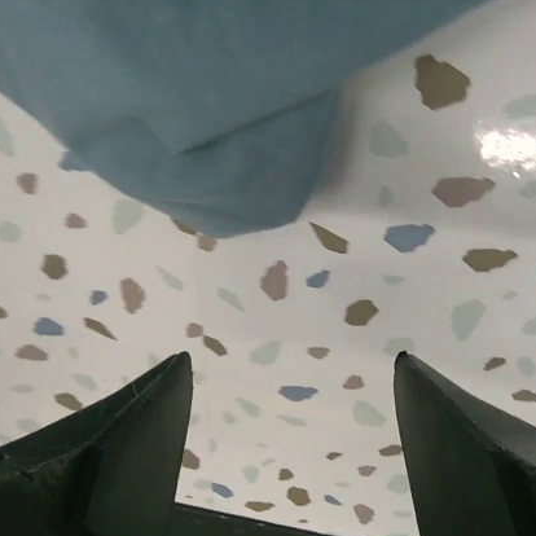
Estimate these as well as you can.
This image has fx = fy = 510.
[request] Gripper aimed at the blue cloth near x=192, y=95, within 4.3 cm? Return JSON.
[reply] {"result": false}
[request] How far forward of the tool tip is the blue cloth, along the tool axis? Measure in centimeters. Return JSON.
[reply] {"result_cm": 5.4}
